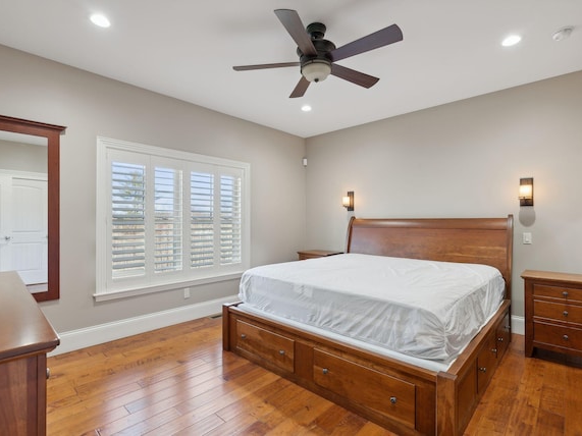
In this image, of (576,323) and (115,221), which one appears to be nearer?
(576,323)

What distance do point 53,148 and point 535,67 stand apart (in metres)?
4.87

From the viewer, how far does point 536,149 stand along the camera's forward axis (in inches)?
141

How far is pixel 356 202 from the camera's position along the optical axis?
5162 millimetres

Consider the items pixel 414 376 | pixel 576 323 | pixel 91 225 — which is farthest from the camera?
pixel 91 225

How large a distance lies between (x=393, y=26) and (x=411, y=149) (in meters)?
2.80

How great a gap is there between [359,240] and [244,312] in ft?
7.97

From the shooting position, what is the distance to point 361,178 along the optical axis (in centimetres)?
510

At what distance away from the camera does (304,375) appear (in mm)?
2479

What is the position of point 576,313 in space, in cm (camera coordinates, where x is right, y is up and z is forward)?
(252, -84, 282)

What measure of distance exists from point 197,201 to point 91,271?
146cm

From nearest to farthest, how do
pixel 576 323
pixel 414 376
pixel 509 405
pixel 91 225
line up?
pixel 414 376
pixel 509 405
pixel 576 323
pixel 91 225

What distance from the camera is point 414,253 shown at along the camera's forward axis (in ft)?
13.9

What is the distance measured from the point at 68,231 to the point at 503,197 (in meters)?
4.81

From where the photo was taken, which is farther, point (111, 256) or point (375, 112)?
point (375, 112)

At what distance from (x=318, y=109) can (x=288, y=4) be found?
85.4 inches

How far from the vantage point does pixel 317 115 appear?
4.66m

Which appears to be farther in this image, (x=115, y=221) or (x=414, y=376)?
(x=115, y=221)

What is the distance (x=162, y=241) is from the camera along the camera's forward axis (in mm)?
3886

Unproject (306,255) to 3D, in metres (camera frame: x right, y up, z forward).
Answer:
(0.24, -0.60, 5.11)

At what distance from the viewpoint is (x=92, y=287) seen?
3.36 m

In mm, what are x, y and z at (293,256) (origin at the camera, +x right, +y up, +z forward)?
(35, -674, 5621)

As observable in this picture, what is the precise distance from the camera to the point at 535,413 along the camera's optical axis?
218 centimetres
